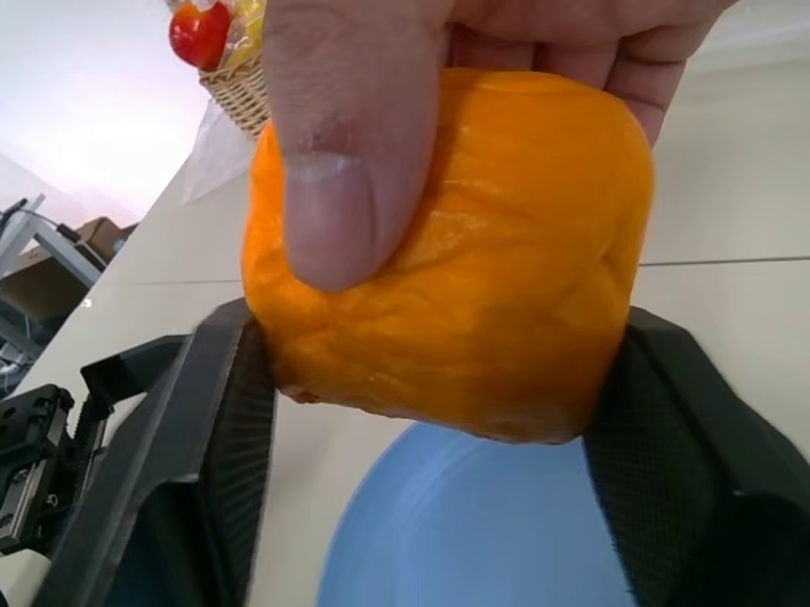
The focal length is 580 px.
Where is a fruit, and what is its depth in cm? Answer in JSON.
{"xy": [483, 333], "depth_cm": 7.0}
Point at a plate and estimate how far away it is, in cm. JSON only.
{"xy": [422, 512], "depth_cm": 25.6}
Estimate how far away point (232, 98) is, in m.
0.636
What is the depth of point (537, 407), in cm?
7.5
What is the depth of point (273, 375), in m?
0.089
